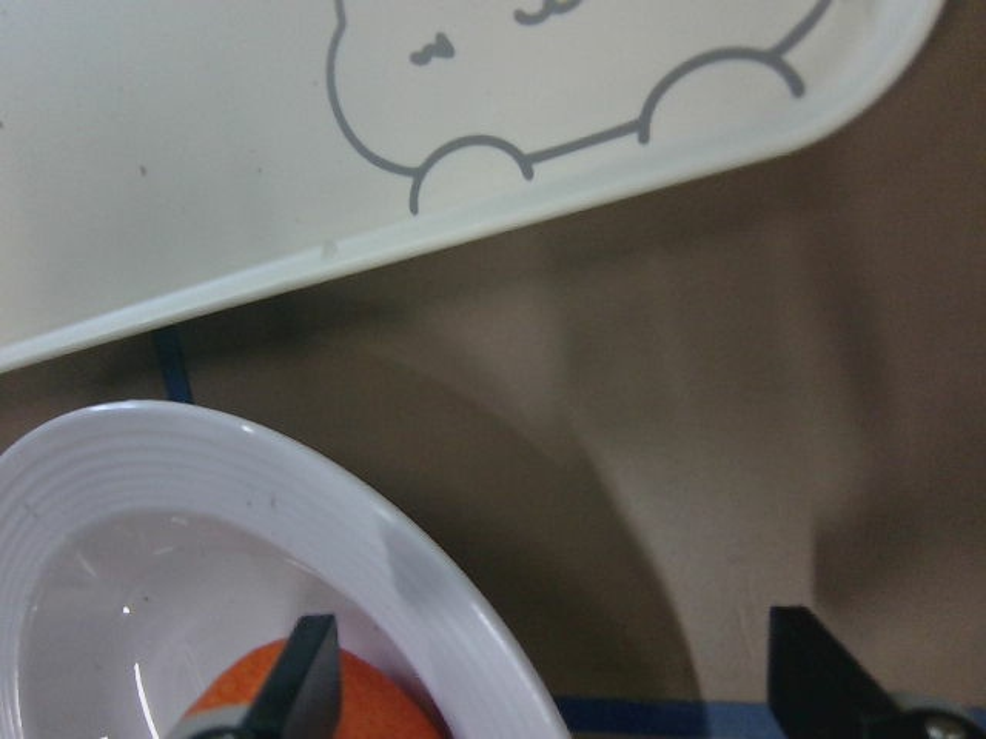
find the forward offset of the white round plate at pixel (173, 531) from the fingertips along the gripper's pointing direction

About 3.9 cm

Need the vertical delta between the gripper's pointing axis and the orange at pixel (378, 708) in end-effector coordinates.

Down: 1.8 cm

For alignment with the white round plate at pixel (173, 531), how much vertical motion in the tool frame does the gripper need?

Up: 1.0 cm

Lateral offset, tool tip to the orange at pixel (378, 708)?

Left: 3.9 cm

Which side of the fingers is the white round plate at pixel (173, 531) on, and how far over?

Left: 10.2 cm

